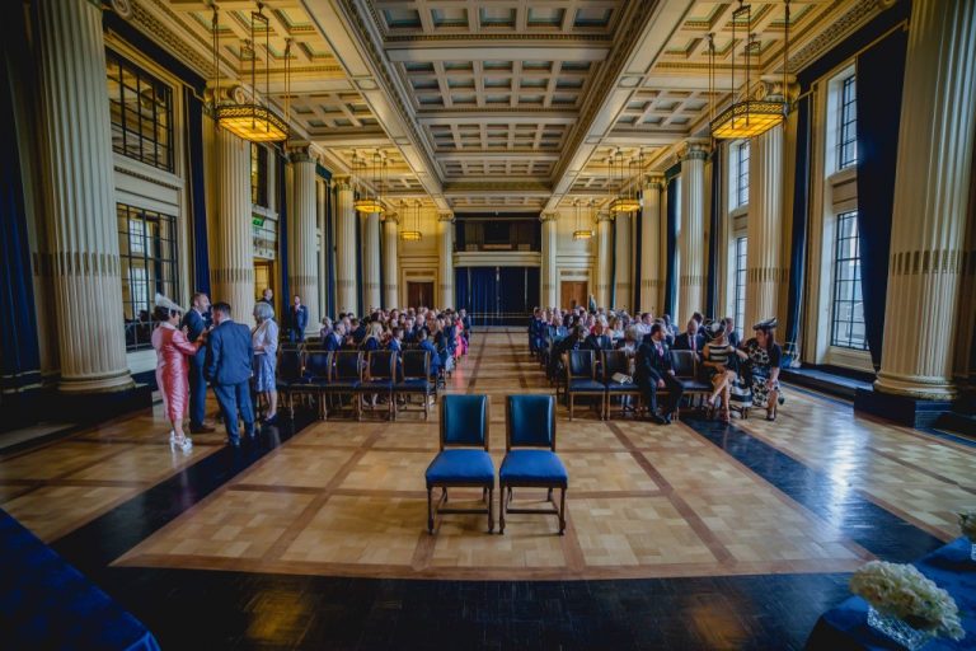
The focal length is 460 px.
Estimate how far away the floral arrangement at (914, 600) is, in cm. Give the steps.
Edge pixels: (850, 583), (964, 631)
True span ≈ 39.7 cm
Span in pixels = √((964 − 850)² + (631 − 583)²) = 124 px
Distance from the camera = focal length × true span ÷ span in pixels = 460 × 39.7 ÷ 124 = 147.3 cm
